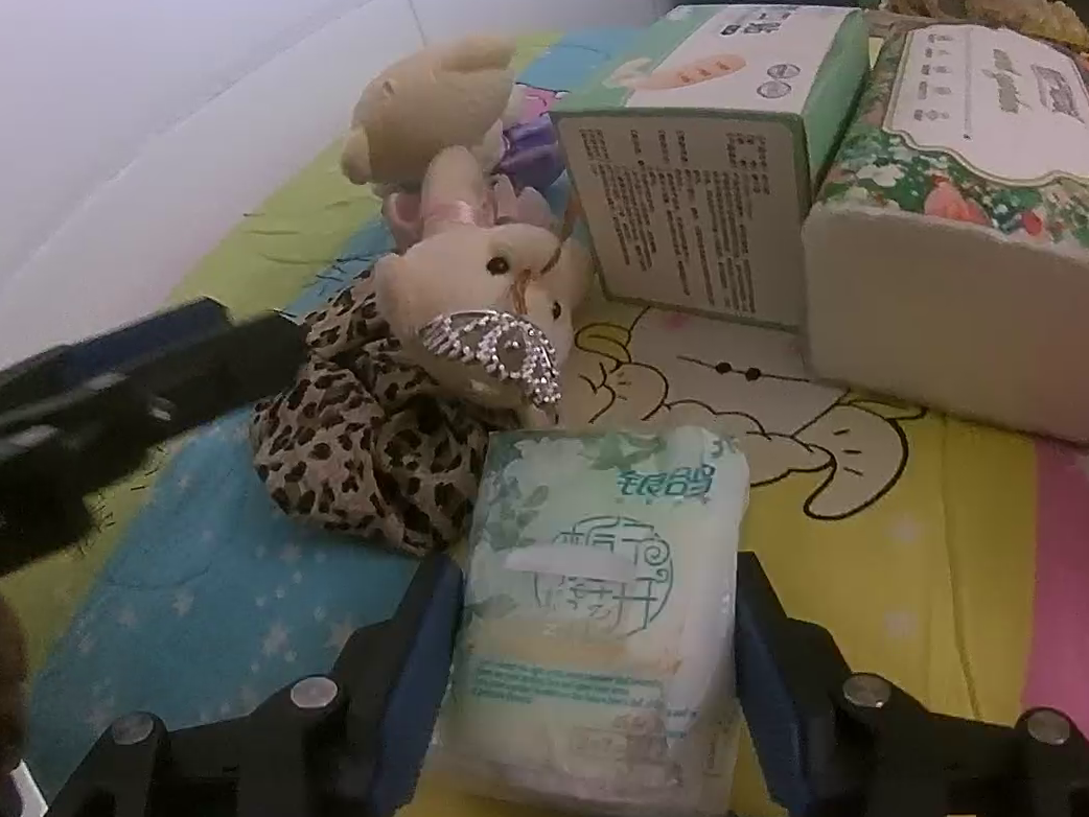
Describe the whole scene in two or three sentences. A gripper's dark jaws are on either side of a pale green and white plastic-wrapped pack on a colourful, cartoon-patterned cloth. Behind it are plush toys, one with leopard-print fabric and a sparkly tiara, along with a green and white box and a large floral-patterned pack. A pale wall is at the upper left.
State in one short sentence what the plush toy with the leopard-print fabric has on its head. The plush toy has a sparkly, silvery tiara on its head.
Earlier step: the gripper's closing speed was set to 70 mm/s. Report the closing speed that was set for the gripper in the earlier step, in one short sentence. The gripper's closing speed was set to 70 mm/s.
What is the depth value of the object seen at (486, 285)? The distance from the camera to the object seen at (486, 285) is 5.3 inches.
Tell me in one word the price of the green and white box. Unknown
